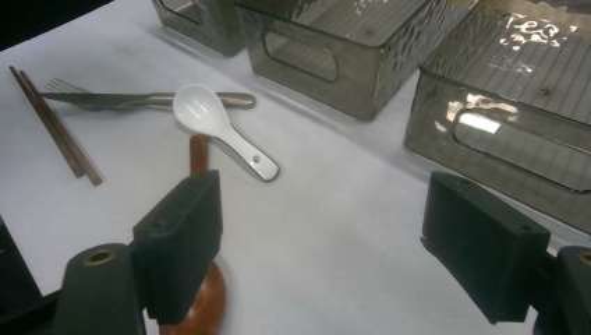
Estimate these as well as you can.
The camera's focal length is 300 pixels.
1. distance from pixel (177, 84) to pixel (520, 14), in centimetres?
Around 40.0 cm
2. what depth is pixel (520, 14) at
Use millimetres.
Around 345 mm
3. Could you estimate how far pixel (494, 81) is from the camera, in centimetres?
Around 28.9 cm
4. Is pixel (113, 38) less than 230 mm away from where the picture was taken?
No
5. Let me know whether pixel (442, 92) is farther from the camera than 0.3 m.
No
